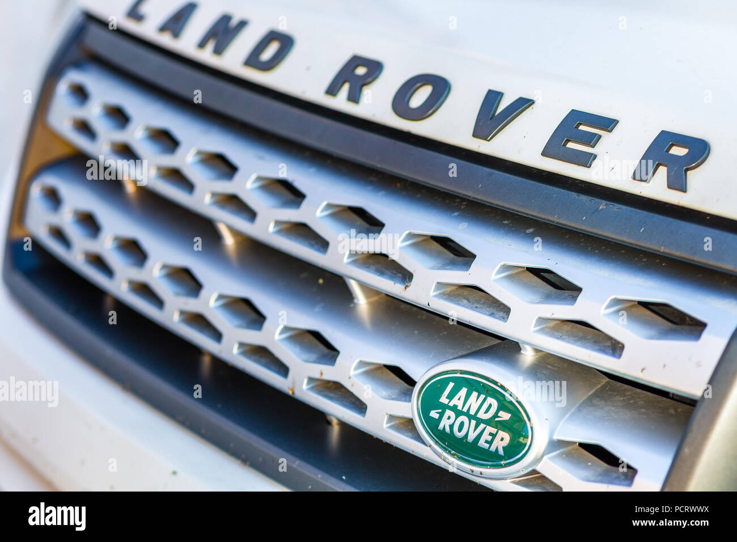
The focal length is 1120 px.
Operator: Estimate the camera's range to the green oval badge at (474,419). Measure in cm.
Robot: 64.0
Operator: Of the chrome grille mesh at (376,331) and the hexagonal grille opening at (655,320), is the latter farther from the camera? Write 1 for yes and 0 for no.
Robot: 0
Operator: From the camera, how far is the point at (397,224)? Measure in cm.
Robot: 67.6
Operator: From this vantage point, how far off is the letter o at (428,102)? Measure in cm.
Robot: 67.9
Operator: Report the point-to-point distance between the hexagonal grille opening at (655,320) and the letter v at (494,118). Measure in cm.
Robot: 14.9
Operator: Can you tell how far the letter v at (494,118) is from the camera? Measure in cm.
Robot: 65.5
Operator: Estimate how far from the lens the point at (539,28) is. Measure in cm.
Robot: 68.7
